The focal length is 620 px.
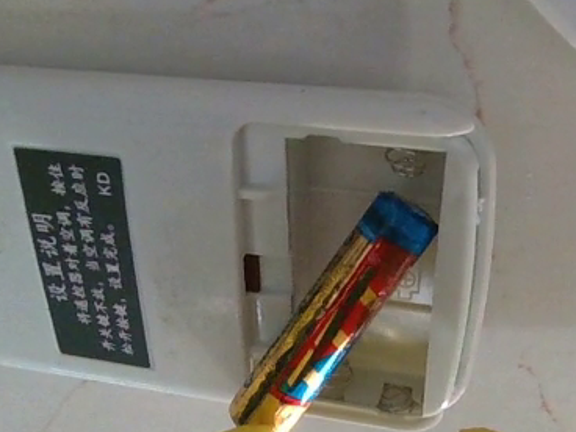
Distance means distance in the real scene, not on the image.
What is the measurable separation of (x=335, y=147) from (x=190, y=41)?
0.090 ft

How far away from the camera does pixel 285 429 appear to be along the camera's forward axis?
0.097m

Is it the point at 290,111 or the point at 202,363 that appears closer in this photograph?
the point at 290,111

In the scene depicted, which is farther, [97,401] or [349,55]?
[97,401]

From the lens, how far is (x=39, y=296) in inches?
4.21

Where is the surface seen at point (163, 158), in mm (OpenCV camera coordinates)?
(-17, -8, 88)

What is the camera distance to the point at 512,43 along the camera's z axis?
0.083m

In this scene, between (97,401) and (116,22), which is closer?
(116,22)

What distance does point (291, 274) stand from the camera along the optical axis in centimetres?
9.5

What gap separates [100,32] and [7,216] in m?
0.033

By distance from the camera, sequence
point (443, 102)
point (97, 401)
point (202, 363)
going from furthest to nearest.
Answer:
1. point (97, 401)
2. point (202, 363)
3. point (443, 102)

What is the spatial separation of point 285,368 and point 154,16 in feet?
0.188

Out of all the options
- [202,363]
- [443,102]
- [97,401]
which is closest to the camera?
[443,102]

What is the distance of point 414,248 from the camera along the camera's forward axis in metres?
0.089

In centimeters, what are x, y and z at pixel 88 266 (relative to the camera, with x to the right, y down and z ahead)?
(-3.1, 0.8, 10.1)

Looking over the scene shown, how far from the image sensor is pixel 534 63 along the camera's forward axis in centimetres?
8.3

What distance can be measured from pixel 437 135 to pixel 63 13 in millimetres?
62

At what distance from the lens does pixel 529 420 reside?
0.111 meters

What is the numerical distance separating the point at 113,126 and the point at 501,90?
55mm

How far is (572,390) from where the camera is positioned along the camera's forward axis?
0.105 metres

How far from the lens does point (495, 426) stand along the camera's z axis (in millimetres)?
114

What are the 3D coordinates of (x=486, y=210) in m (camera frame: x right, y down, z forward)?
(0.027, -0.001, 0.081)

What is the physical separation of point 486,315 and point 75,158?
70 millimetres
